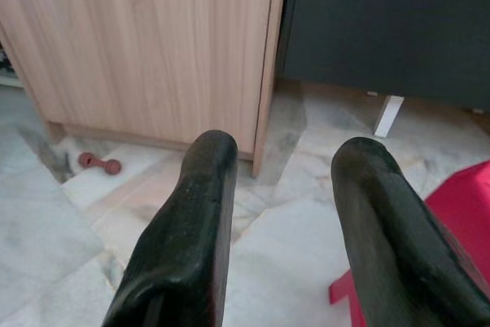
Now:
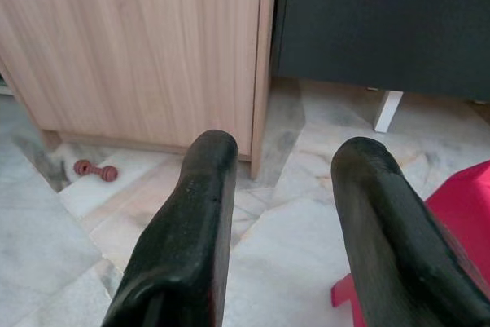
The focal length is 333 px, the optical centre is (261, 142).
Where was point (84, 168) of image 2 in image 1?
[88, 161]
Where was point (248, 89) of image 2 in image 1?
[254, 88]
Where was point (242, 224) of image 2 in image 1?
[243, 221]
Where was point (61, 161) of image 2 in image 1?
[65, 153]
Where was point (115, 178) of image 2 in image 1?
[119, 171]
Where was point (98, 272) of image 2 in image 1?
[100, 263]
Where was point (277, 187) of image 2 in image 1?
[277, 186]
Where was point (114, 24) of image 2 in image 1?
[127, 19]
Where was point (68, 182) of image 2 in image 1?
[72, 174]
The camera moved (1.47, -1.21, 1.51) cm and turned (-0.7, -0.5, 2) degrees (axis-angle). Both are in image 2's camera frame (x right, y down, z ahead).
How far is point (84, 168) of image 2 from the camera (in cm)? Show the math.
Match in image 1: (88, 161)
Lens distortion: small
Corrected for the turn = (88, 161) rotated by (0.7, 0.5, -2) degrees = (92, 163)
Shift in x = 92 - 84 = 8 px, too small to triangulate
Depth: about 81.1 cm
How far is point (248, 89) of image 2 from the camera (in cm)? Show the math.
Match in image 1: (254, 88)
Lens distortion: small
Corrected for the turn = (254, 88) rotated by (0.7, 0.5, -2) degrees = (255, 84)
Shift in x = 255 - 248 = 7 px, too small to triangulate
Depth: about 66.3 cm
